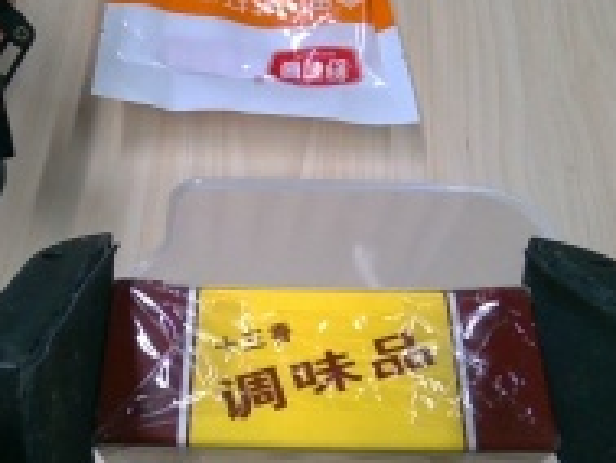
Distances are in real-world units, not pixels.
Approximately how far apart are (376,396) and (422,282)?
209 millimetres

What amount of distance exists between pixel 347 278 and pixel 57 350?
0.730 ft

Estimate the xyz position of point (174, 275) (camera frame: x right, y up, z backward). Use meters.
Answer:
(-0.051, -0.017, -0.265)

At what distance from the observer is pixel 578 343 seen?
0.273 ft

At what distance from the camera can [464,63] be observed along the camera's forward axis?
398mm

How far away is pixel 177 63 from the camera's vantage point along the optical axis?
34.0 centimetres

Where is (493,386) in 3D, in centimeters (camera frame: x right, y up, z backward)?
(2.2, -1.8, -8.6)

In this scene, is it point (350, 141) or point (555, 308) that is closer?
point (555, 308)

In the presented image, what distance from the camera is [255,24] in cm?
36.4

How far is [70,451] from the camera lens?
0.243 ft

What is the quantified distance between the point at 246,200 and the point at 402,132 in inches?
6.10

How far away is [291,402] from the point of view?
0.081 metres

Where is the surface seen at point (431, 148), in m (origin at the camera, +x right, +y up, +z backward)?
(0.062, 0.042, -0.367)

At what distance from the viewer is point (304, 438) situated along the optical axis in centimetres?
8.0

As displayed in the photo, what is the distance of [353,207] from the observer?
245 mm

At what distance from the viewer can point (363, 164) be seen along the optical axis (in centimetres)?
35.4

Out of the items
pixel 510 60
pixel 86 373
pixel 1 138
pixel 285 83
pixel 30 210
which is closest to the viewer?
pixel 86 373

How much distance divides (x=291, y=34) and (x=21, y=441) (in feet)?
1.062

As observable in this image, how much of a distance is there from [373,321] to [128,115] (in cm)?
28.5

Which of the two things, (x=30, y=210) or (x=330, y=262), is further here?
(x=30, y=210)

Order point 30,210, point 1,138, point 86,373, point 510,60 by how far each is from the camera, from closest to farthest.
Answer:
point 86,373 < point 1,138 < point 30,210 < point 510,60

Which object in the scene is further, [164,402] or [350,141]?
[350,141]

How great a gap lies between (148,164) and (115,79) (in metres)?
0.042
